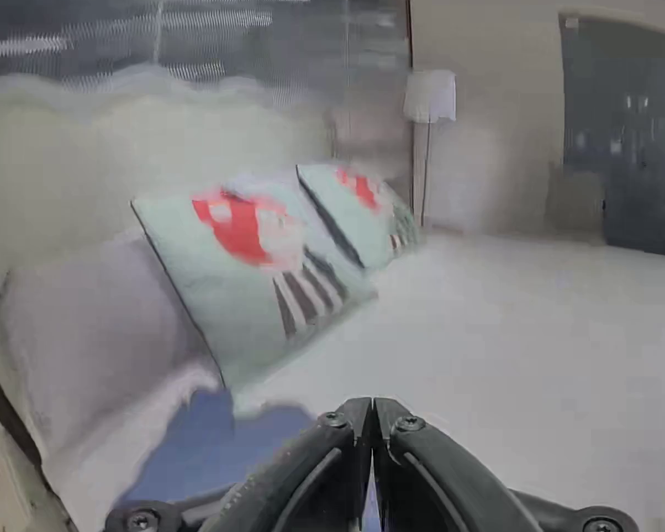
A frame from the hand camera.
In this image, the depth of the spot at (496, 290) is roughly 0.714 m.
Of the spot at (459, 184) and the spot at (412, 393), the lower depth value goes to the spot at (412, 393).
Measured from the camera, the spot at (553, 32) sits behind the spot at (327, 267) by 1.080 m.
